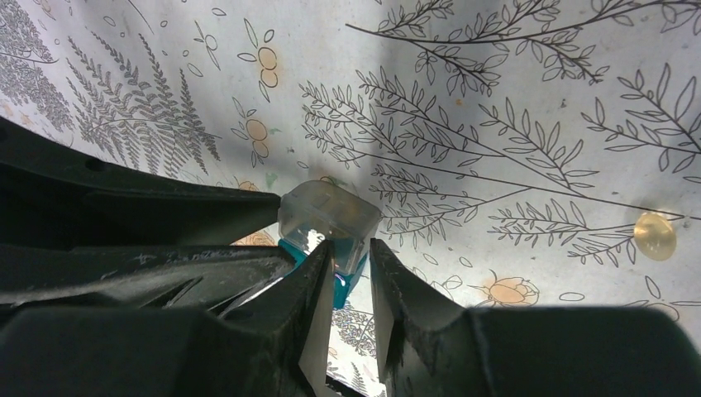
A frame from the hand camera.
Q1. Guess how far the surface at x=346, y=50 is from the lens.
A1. Approximately 12.5 centimeters.

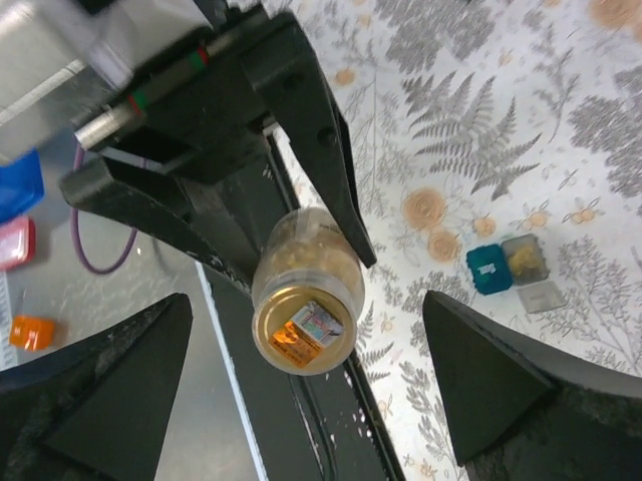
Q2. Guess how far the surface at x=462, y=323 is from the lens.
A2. Approximately 11.2 centimeters.

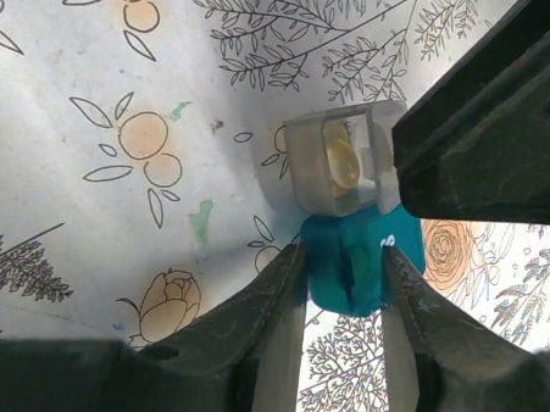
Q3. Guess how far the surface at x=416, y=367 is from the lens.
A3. Approximately 6.8 centimeters.

